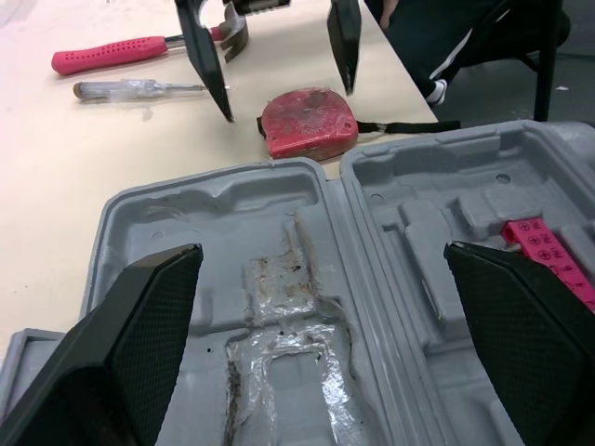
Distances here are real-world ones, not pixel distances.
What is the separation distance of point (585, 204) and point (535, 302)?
150 mm

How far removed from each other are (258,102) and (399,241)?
168 millimetres

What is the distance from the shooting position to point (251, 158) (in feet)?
0.800

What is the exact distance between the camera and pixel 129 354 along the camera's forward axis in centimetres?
6.0

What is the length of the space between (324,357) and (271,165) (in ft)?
0.341

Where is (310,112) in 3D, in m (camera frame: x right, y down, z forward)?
(0.010, -0.074, 0.235)

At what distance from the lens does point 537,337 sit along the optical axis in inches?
2.56

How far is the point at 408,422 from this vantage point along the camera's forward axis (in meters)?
0.122

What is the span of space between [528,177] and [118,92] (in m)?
0.311

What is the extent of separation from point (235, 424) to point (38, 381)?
10.0cm

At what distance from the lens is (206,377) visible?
0.150 m

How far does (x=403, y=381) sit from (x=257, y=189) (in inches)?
4.78

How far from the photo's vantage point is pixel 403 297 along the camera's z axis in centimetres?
15.0

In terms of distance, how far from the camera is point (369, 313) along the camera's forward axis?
0.482ft

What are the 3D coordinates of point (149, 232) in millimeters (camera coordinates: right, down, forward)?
(-81, 3, 201)

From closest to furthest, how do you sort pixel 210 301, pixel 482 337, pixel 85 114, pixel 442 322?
pixel 482 337 → pixel 442 322 → pixel 210 301 → pixel 85 114

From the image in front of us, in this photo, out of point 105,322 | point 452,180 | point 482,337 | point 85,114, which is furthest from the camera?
point 85,114

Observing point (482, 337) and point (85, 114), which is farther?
point (85, 114)

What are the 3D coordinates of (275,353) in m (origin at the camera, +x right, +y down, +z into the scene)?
(-0.008, 0.054, 0.153)

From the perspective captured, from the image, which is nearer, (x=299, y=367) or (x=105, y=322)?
(x=105, y=322)

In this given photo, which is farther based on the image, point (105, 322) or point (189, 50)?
point (189, 50)

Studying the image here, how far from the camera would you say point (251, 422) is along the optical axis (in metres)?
0.139

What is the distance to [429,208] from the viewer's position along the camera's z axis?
0.179 meters
